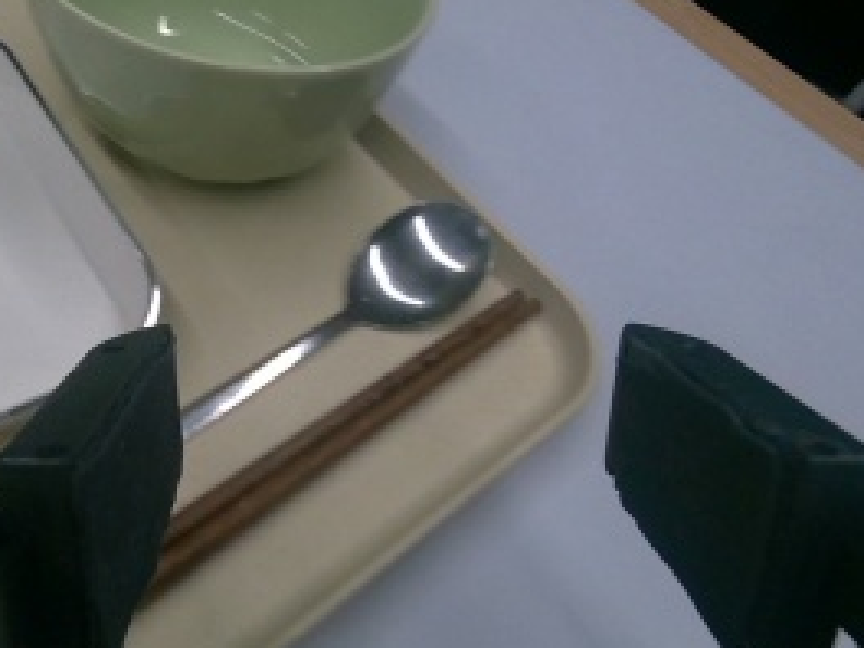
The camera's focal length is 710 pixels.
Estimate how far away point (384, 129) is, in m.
0.257
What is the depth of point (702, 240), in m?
0.284
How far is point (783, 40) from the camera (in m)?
1.589
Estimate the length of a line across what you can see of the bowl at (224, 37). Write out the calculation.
True span: about 9.6 cm
Edges: (54, 58), (404, 58)
Span in the image = 404 - 54 = 350 px
